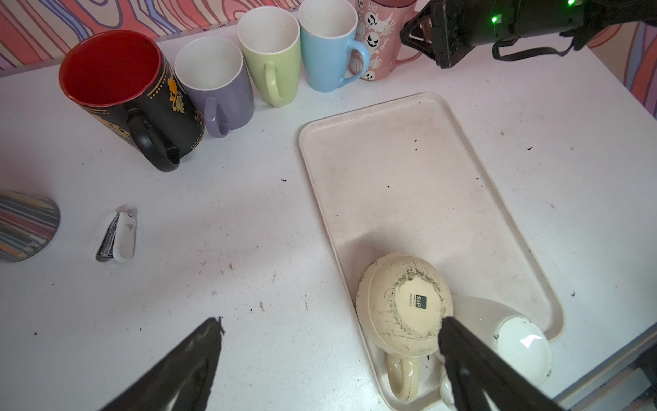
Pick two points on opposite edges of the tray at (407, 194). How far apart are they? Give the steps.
Physical size: about 27.1 cm
Edge pixels: (343, 278), (499, 194)
Size in pixels = sqrt((499 - 343)^2 + (278 - 194)^2) = 177 px
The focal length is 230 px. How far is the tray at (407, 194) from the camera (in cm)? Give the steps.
Depth = focal length * physical size / size in pixels = 230 * 27.1 / 177 = 35.2 cm
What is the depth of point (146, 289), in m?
0.289
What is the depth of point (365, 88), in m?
0.414
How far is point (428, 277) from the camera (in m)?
0.228
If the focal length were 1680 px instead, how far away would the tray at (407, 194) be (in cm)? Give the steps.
Depth = focal length * physical size / size in pixels = 1680 * 27.1 / 177 = 257.2 cm
